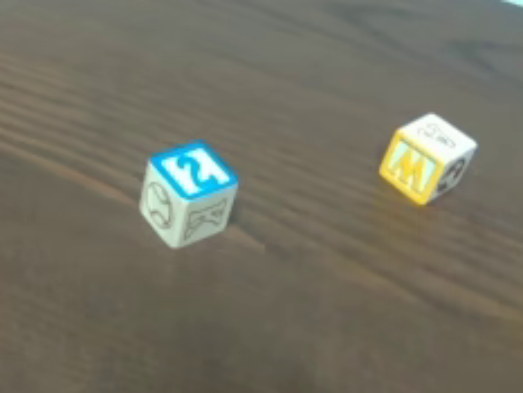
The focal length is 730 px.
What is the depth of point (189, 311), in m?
0.295
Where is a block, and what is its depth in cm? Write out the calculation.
Position in the image: (189, 185)
Edge pixels: (142, 212), (233, 175)
Apparent span = √((233 - 142)² + (212 - 175)²) = 98 px
Real span ≈ 4.4 cm
Distance = focal length · real span / apparent span = 730 · 4.4 / 98 = 32.8 cm
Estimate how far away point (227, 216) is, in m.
0.324
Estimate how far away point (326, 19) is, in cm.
49.7
